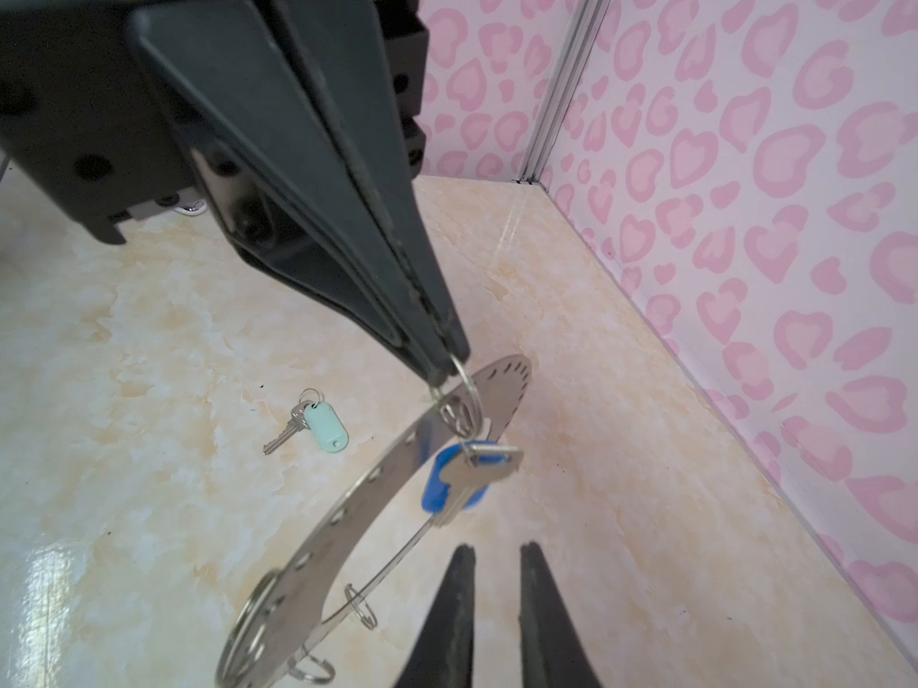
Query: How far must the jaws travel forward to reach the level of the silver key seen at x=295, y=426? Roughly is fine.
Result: The silver key seen at x=295, y=426: 20 centimeters.
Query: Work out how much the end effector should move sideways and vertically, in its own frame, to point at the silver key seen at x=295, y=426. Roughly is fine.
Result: You'd move 17 centimeters to the left and 11 centimeters down.
